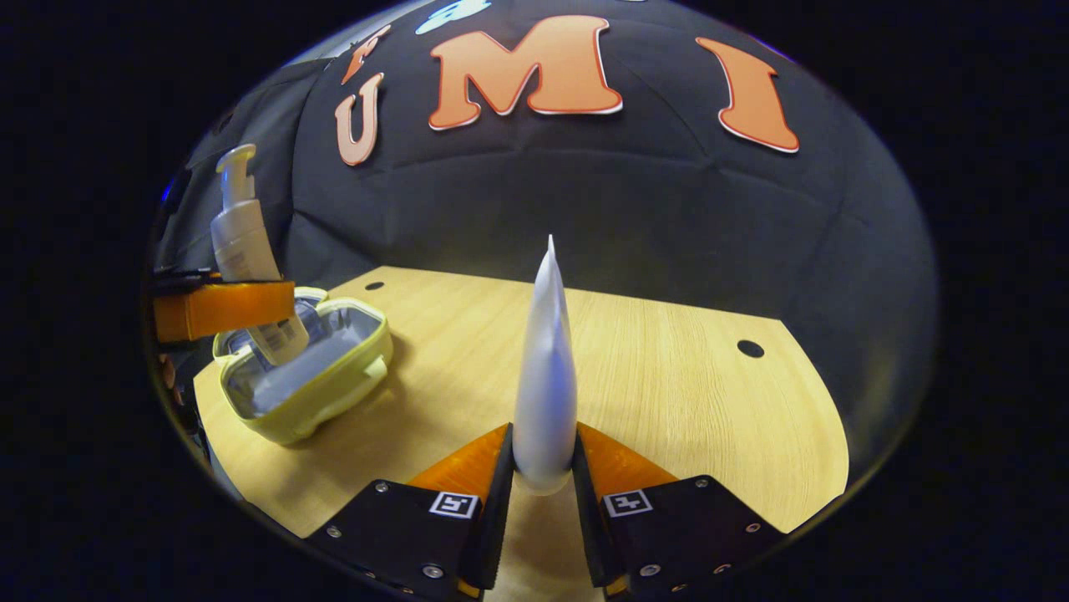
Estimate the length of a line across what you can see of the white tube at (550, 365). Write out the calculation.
Physical span ≈ 2.1 cm
Opposite edges: (523, 363), (574, 367)
Apparent span = √((574 − 523)² + (367 − 363)²) = 51 px
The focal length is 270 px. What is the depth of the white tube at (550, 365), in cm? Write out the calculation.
Depth = focal length × physical span / apparent span = 270 × 2.1 / 51 = 11.1 cm
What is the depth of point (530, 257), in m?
0.556
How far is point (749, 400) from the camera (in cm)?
25.6
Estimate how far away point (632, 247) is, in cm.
46.4
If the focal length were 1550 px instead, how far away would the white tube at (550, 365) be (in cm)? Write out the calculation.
Depth = focal length × physical span / apparent span = 1550 × 2.1 / 51 = 63.8 cm
